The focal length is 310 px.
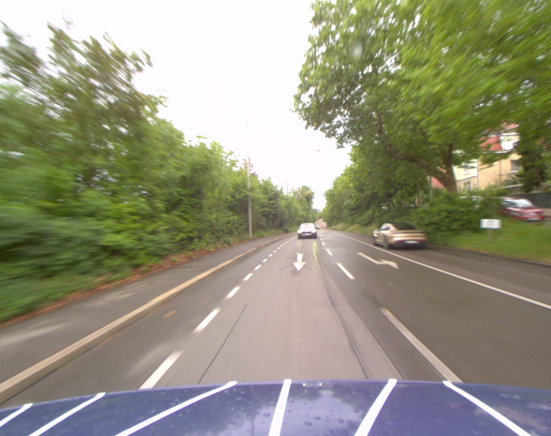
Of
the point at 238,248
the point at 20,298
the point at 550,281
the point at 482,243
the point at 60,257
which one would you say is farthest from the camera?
the point at 238,248

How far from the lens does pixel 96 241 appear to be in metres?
7.65

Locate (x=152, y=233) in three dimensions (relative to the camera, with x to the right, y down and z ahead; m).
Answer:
(-4.53, 0.60, 11.79)

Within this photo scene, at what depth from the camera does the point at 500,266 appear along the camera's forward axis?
9.84 metres

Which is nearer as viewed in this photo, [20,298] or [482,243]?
[20,298]

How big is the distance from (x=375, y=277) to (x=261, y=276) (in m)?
3.42

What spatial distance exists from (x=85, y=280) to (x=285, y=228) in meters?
39.3

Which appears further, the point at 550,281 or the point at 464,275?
the point at 464,275

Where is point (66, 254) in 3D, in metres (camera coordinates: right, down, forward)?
(-4.30, 0.76, 6.62)

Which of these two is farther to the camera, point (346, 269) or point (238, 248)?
point (238, 248)

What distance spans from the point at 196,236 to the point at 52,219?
7293 mm

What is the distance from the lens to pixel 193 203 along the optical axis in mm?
14372

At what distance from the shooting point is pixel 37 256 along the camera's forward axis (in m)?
5.88

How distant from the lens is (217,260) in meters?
13.1

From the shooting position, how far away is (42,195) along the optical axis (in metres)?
7.80

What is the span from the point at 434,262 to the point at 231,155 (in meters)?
28.0

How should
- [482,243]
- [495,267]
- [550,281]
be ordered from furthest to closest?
[482,243]
[495,267]
[550,281]

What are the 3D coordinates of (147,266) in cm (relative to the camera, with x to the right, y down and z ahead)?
(-384, 145, 952)

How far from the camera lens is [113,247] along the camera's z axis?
7.81 meters

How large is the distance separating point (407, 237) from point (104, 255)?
12.0 m

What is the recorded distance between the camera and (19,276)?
5459 millimetres

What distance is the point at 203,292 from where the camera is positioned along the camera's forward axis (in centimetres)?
770

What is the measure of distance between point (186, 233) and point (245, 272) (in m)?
3.87
